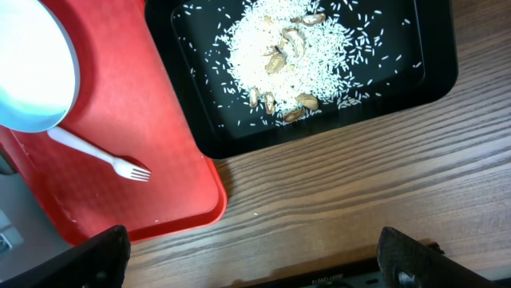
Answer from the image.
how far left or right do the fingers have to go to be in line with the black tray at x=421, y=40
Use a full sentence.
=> Measured left/right from the fingertips, the black tray at x=421, y=40 sits 17.0 cm to the right.
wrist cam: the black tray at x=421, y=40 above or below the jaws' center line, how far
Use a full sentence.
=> According to the wrist camera, the black tray at x=421, y=40 sits relative to the claw's center line at 5.8 cm up.
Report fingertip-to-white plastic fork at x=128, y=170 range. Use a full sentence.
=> Measured at the fingertips, my distance to the white plastic fork at x=128, y=170 is 32.0 cm.
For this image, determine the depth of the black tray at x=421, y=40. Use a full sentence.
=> The distance between the lens and the black tray at x=421, y=40 is 26.2 cm.
